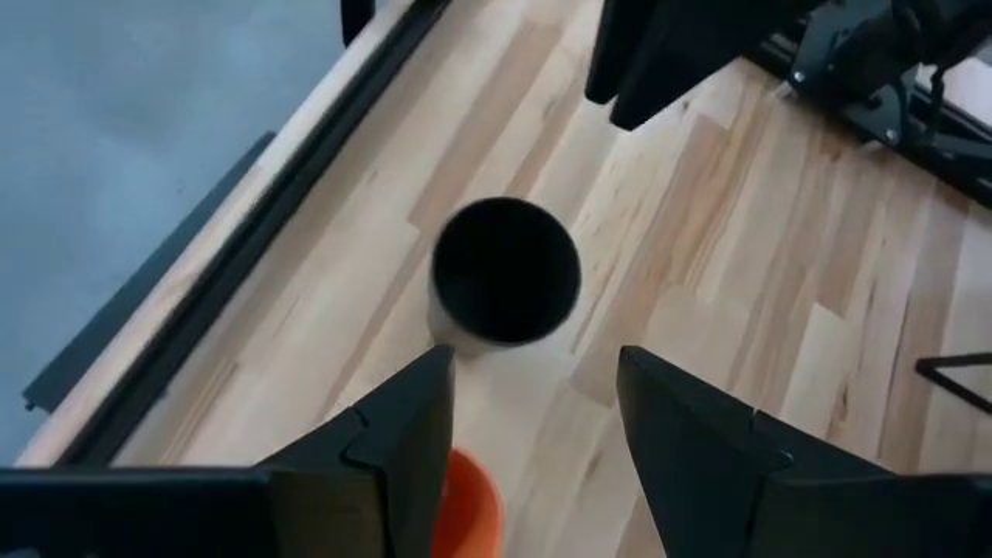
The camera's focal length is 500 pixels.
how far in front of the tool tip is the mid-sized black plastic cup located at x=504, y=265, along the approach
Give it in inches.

8.4 inches from the fingertips.

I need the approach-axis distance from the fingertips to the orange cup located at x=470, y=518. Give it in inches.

Close to 4.4 inches.

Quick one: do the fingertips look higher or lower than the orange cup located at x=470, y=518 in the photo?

In the photo, the fingertips appear higher than the orange cup located at x=470, y=518.

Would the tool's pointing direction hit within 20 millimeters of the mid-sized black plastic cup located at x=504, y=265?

Nope.

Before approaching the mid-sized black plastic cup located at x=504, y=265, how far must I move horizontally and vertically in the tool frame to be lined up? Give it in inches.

In the end effector's frame, pointing the fingers straight at the mid-sized black plastic cup located at x=504, y=265 calls for a shift of 0.3 inches left and 1.8 inches down.

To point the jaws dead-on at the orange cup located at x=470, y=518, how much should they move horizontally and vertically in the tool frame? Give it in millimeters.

To center the orange cup located at x=470, y=518 on the tool axis, the gripper moves 26 millimeters left and 153 millimeters down.

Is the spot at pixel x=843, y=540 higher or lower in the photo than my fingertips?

The spot at pixel x=843, y=540 is lower in the photo.

